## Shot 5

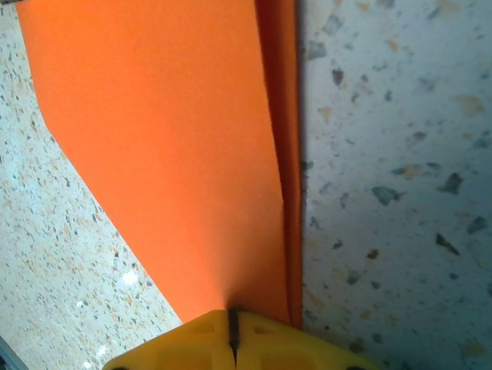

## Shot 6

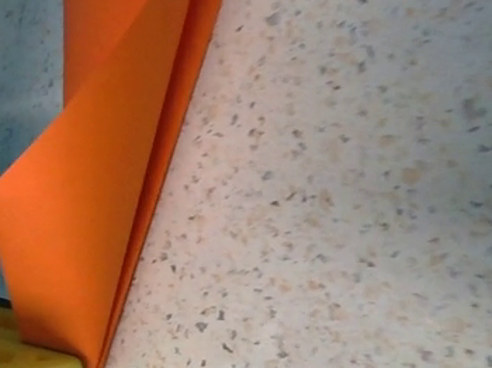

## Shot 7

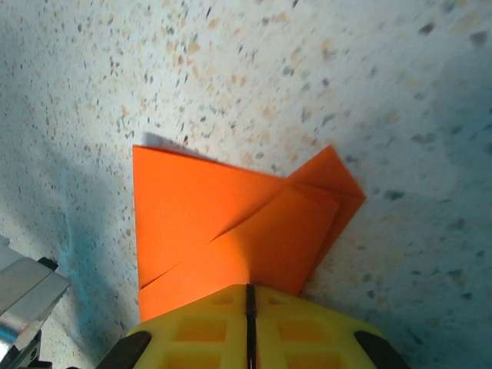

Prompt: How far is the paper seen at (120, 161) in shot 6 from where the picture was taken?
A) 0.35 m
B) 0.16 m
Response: B

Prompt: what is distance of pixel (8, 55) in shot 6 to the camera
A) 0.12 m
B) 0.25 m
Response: B

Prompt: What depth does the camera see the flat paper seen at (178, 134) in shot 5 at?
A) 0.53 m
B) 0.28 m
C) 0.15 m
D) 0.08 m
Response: D

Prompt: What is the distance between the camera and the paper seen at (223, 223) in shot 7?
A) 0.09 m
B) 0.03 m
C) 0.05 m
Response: A

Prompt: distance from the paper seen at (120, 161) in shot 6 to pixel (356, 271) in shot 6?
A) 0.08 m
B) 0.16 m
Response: A

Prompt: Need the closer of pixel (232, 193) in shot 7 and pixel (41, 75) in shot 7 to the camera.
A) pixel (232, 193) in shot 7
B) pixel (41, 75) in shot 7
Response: A

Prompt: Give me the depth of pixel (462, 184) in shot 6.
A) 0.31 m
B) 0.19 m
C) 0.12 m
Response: C

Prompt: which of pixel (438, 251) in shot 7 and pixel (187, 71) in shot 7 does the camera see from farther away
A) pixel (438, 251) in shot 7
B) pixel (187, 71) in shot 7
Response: B

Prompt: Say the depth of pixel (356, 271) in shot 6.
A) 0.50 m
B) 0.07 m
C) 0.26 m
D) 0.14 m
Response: D

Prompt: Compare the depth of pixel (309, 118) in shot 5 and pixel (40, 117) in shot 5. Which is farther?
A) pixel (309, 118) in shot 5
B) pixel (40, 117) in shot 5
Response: B

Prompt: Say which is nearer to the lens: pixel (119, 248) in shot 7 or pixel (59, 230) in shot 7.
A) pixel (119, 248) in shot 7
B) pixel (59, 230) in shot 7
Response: A

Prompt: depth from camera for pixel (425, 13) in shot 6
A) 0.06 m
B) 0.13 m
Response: B

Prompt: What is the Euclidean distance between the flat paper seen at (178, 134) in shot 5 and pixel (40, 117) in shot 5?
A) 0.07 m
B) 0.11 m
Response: A

